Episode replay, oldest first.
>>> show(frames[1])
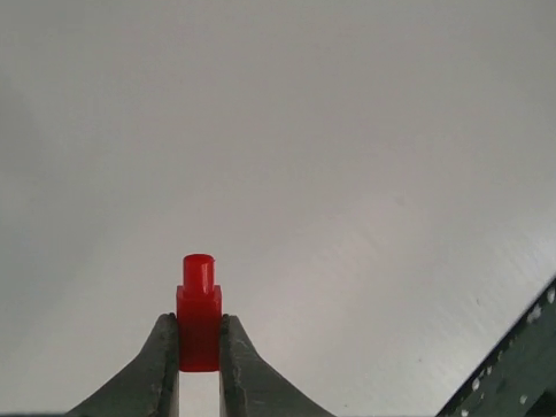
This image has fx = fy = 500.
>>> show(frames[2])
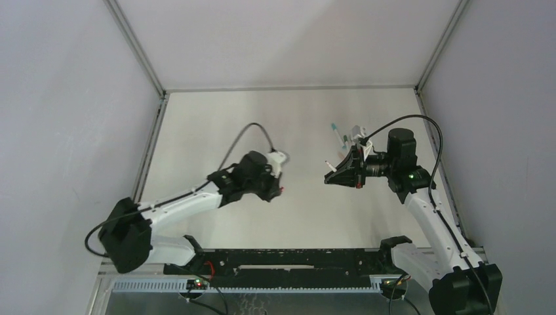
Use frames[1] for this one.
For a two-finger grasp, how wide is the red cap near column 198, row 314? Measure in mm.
A gripper closing on the red cap near column 198, row 314 needs an opening of about 12 millimeters.
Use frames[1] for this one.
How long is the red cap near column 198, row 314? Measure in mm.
Lengthwise, the red cap near column 198, row 314 comes in at around 33 millimeters.
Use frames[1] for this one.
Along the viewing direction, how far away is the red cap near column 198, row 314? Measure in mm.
The distance from the camera to the red cap near column 198, row 314 is 139 millimeters.
